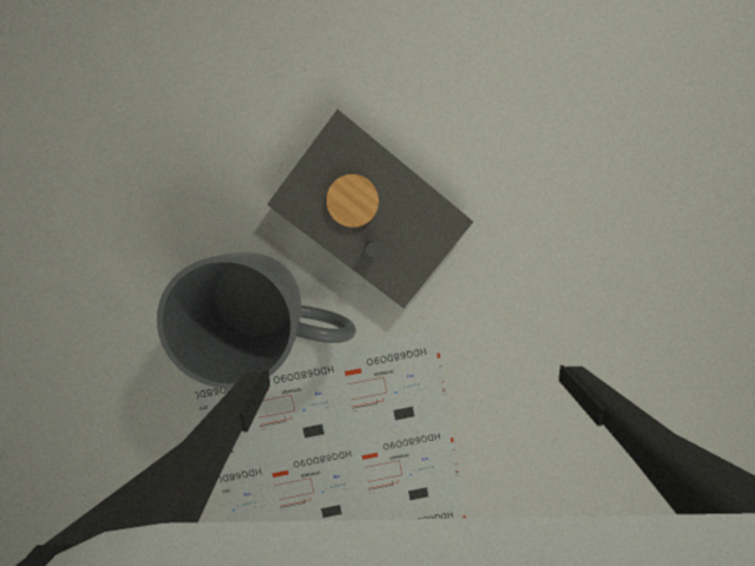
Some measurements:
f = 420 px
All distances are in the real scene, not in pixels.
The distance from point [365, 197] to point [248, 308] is 13.0 cm.
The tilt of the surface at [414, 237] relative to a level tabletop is 0 deg.
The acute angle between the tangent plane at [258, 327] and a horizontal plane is 0 deg.
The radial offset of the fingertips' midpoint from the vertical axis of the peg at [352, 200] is 5.5 cm.
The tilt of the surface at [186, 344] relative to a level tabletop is 88 deg.
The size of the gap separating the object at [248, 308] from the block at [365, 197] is 2.9 cm.
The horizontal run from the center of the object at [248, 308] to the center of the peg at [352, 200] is 10.9 cm.
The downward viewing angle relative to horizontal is 79 deg.
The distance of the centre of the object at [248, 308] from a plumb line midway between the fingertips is 9.8 cm.
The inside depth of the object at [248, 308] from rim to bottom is 7.9 cm.
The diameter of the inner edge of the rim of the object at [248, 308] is 7.8 cm.
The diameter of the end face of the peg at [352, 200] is 3.7 cm.
